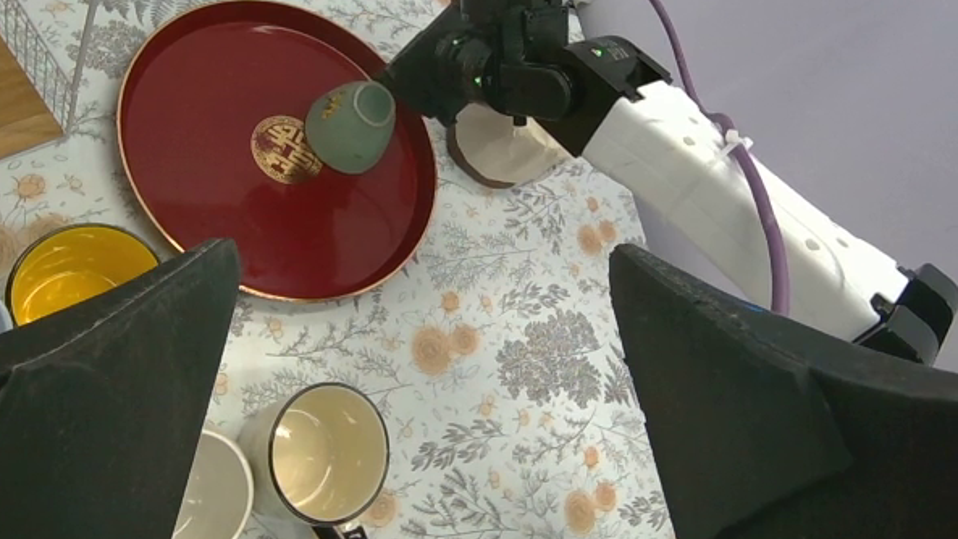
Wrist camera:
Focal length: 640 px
If this photo were printed as a transparency, would the mug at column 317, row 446 appear on the left or right when viewed face-down?
Right.
Splitting the image down the middle, would the left piece hold more or less of the mug than the right piece?
More.
